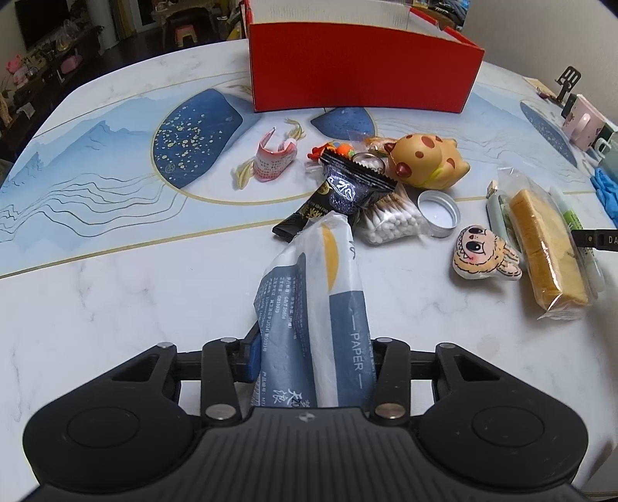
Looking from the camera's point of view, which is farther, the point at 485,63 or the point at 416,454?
the point at 485,63

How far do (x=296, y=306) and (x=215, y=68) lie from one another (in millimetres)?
423

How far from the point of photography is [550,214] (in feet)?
0.612

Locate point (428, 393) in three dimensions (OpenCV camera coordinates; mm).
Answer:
(75, 84, 153)

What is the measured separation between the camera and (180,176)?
24.1cm

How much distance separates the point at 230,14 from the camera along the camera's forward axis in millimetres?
1793

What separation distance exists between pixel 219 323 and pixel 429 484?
6.25 inches

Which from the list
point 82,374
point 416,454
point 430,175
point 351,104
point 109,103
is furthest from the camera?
point 109,103

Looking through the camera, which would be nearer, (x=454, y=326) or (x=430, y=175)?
(x=454, y=326)

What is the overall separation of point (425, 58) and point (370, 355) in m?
0.319

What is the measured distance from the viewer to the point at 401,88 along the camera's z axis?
0.288 metres

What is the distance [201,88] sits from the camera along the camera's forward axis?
1.088 feet

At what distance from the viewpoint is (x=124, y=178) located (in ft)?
0.792

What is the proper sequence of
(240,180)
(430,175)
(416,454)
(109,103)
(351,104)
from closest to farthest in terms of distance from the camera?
(416,454), (430,175), (240,180), (351,104), (109,103)

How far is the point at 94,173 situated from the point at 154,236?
0.463ft

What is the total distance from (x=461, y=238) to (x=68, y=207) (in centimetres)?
36.9

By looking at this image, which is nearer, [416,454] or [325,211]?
[416,454]

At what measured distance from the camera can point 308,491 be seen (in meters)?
0.038

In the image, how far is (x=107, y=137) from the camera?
0.919ft

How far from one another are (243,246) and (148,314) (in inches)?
3.30

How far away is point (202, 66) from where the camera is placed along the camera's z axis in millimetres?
374

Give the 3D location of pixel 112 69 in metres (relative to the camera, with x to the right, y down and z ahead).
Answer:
(-2.096, -2.040, 2.099)

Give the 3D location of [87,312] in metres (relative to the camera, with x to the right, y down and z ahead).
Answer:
(-0.165, 0.041, 0.171)
